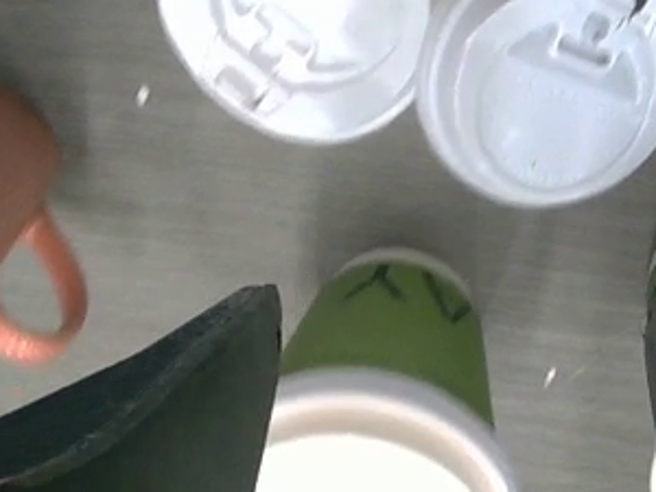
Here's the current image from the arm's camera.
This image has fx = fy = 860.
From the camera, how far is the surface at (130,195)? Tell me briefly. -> 33.2 cm.
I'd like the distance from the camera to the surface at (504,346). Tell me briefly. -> Close to 33.3 cm.
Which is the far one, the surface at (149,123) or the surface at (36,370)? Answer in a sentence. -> The surface at (36,370) is the more distant one.
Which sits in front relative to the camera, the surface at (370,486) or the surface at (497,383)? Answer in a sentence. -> The surface at (370,486) is closer.
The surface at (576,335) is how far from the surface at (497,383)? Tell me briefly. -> About 3.8 cm apart.
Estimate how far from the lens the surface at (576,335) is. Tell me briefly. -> Around 32.5 cm.
